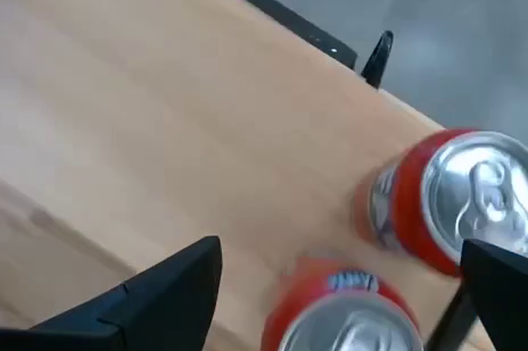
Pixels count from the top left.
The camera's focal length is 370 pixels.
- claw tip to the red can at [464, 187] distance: 6 cm.
